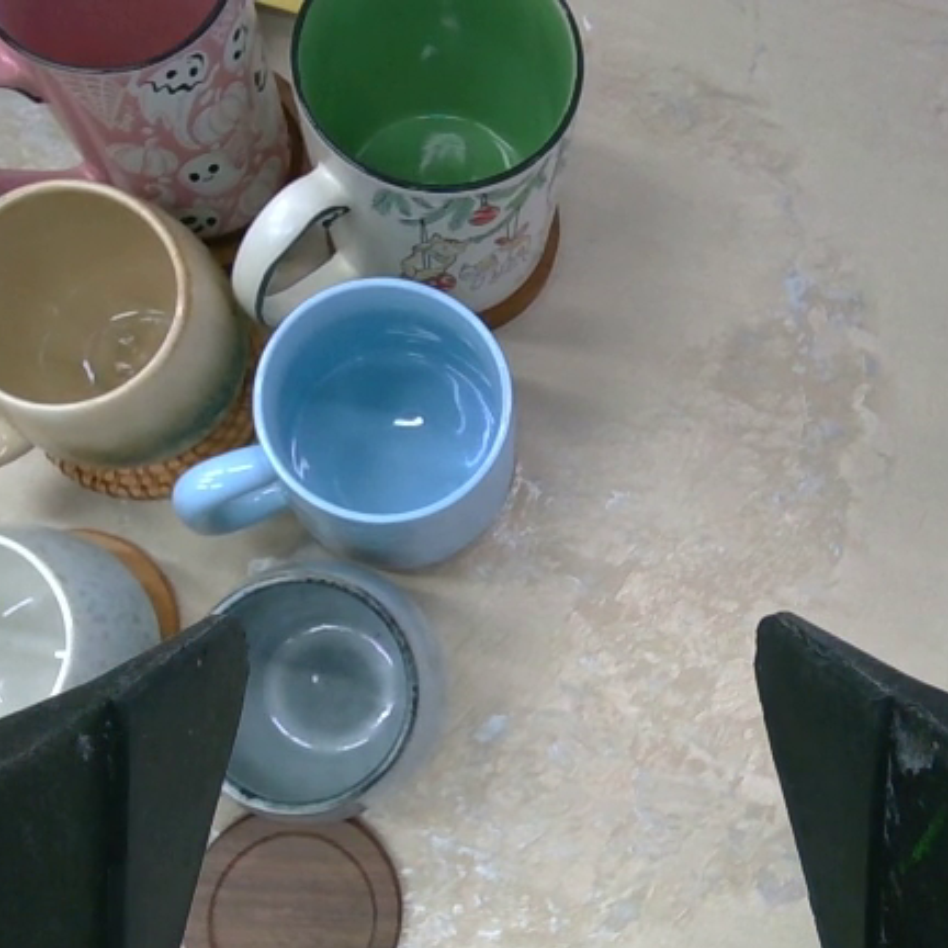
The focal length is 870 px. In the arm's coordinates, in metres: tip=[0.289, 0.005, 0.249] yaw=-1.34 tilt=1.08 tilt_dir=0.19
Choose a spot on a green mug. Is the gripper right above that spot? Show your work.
Green mug: pixel (435, 104)
Spot straight below the gripper: (468, 671)
Offset right in the picture: about -0.018 m
Offset up in the picture: about 0.249 m
Picture right, in the arm's axes = (cos(yaw), sin(yaw)) = (cos(-1.34), sin(-1.34)) = (0.229, -0.973)
Picture up, in the arm's axes = (-sin(yaw), cos(yaw)) = (0.973, 0.229)
Move = offset right * picture right + offset up * picture up = -0.018 * (0.229, -0.973) + 0.249 * (0.973, 0.229) = (0.238, 0.075) m
New position = tip + move = (0.289, 0.005) + (0.238, 0.075) = (0.527, 0.080) m
Distance to move = sqrt(0.238^2 + 0.075^2) = 0.250 m
Lined up (within 0.02 m)? 0.250 >= 0.02, so no
